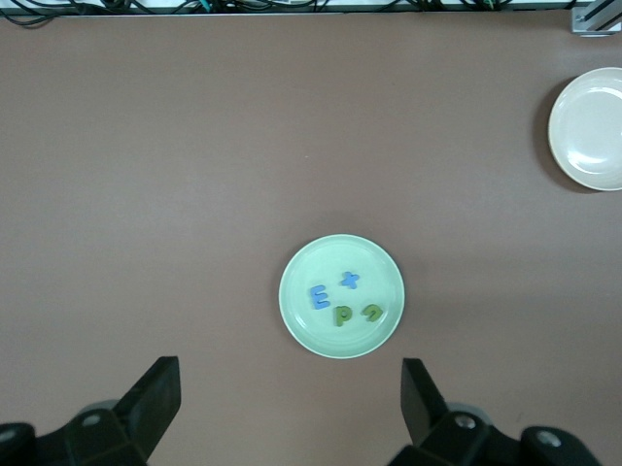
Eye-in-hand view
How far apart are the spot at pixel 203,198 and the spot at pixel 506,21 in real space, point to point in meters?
0.588 m
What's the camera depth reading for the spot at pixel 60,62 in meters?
0.615 m
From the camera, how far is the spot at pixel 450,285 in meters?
0.632 m
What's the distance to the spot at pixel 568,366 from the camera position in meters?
0.639 m
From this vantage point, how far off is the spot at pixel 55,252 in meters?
0.620 m
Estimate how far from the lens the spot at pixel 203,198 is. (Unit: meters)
0.623 m
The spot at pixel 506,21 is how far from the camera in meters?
0.627 m
